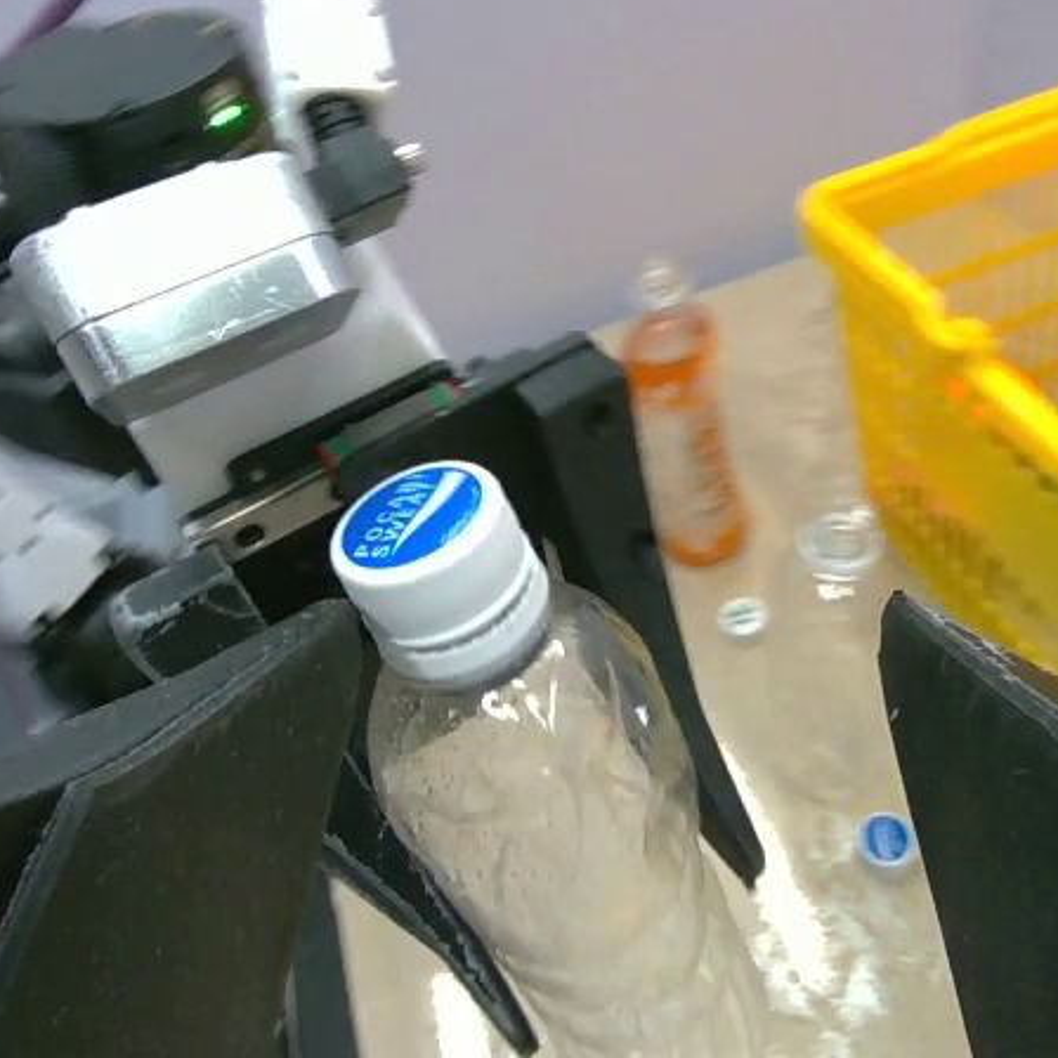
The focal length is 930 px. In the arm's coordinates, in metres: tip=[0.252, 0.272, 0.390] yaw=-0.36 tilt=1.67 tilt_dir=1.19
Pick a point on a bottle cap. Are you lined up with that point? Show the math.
Bottle cap: at (884, 839)
Spot straight below the gripper: (639, 712)
Error right in the image ≈ 0.080 m
Error up in the image ≈ 0.125 m (measured parallel to the ground, though from here the point appears below the landing spot)
Image right, in the arm's axes = (cos(yaw), sin(yaw)) = (cos(-0.36), sin(-0.36)) = (0.936, -0.352)
Image up, in the arm's axes = (-sin(yaw), cos(yaw)) = (0.352, 0.936)
Move = error right · image right + error up · image up = 0.080 · (0.936, -0.352) + 0.125 · (0.352, 0.936) = (0.119, 0.089) m
New position = tip + move = (0.252, 0.272) + (0.119, 0.089) = (0.371, 0.361) m
Length of the move = √(0.119² + 0.089²) = 0.149 m
Lined up (within 0.02 m)? 0.149 ≥ 0.02, so no
